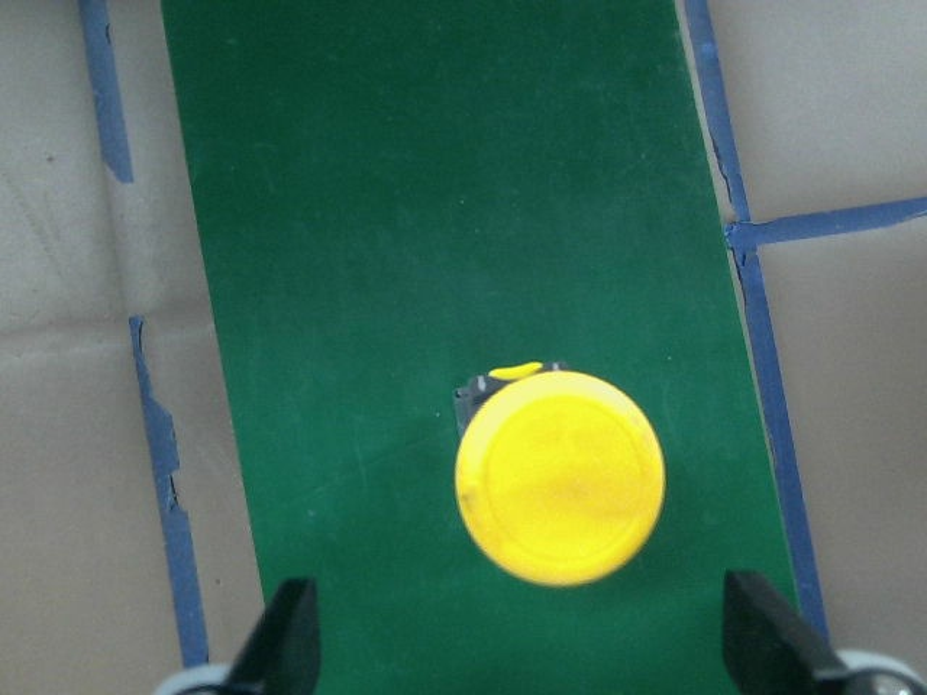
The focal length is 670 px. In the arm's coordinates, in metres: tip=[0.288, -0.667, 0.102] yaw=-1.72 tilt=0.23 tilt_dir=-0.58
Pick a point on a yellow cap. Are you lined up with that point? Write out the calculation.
Yellow cap: pixel (558, 456)
Where the gripper would land: (497, 560)
Gap right in the image ≈ 0.013 m
Gap up in the image ≈ 0.031 m
Image right, in the arm's axes = (cos(yaw), sin(yaw)) = (cos(-1.72), sin(-1.72)) = (-0.149, -0.989)
Image up, in the arm's axes = (-sin(yaw), cos(yaw)) = (0.989, -0.149)
Move = gap right × image right + gap up × image up = 0.013 × (-0.149, -0.989) + 0.031 × (0.989, -0.149) = (0.029, -0.017) m
Goal = tip + move = (0.288, -0.667) + (0.029, -0.017) = (0.317, -0.684) m
Length of the move = √(0.029² + (-0.017)²) = 0.034 m
Lined up (within 0.02 m)? 0.034 ≥ 0.02, so no
